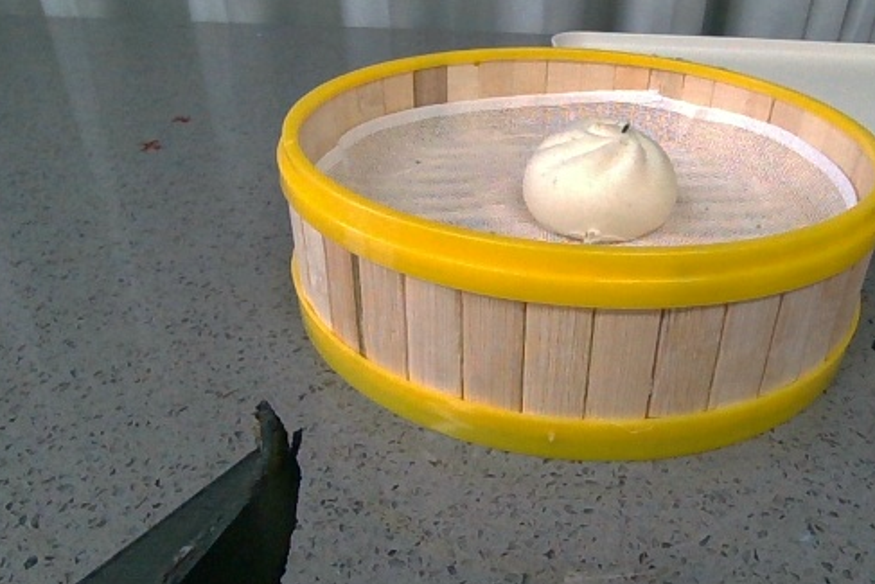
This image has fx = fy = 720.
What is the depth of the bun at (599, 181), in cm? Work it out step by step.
True size: about 5.8 cm
Edge pixels: (523, 181), (676, 181)
Size in the image = 676 - 523 = 153 px
Depth = focal length * true size / size in the image = 720 * 5.8 / 153 = 27.3 cm
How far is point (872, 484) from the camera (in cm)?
20.5
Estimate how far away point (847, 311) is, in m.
0.223
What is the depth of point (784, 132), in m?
0.314
